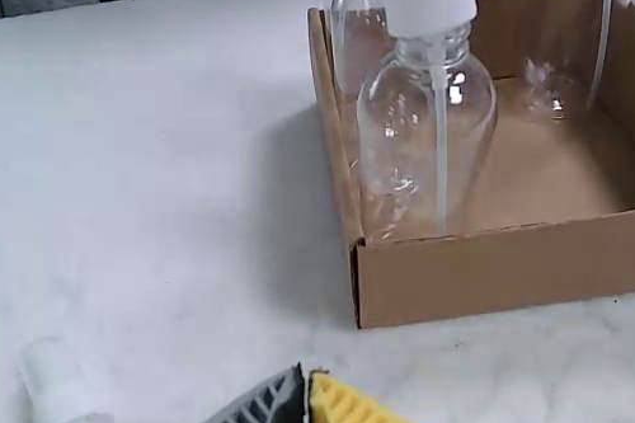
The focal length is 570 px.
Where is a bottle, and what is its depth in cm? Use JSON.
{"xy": [421, 75], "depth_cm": 15.1}
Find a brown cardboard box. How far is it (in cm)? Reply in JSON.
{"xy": [575, 197], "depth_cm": 25.2}
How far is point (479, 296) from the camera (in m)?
0.211
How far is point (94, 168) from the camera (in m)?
0.279
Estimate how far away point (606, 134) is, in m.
0.275
